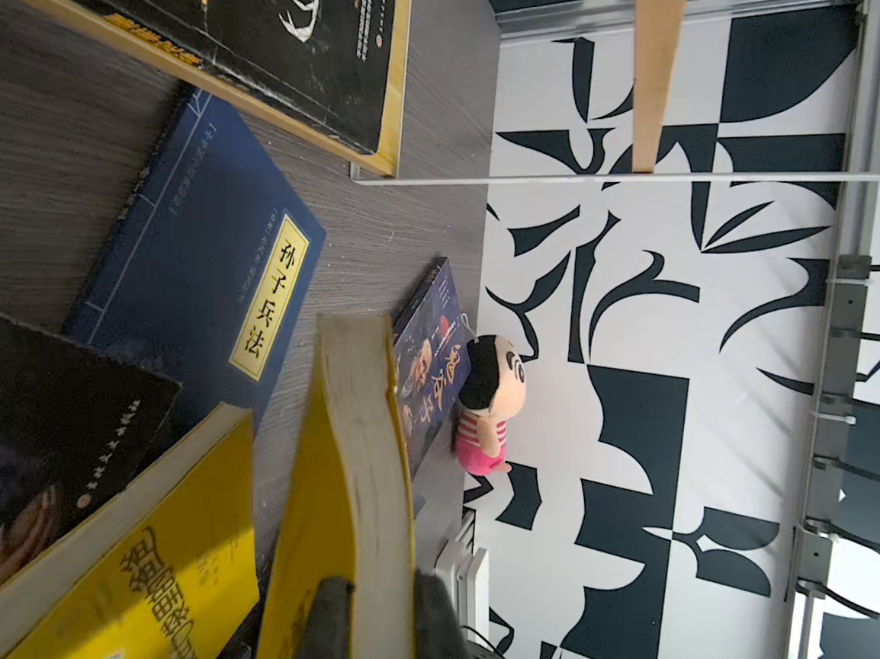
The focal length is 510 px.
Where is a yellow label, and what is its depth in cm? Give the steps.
Pixel: (288, 250)
Opposite edges: (242, 372), (297, 227)
Apparent span = √((297 − 242)² + (372 − 227)²) = 155 px
Real span ≈ 9.0 cm
Depth = focal length × real span / apparent span = 510 × 9.0 / 155 = 29.6 cm
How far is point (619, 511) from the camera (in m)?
0.76
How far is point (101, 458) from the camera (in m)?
0.20
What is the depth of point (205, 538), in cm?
24.7
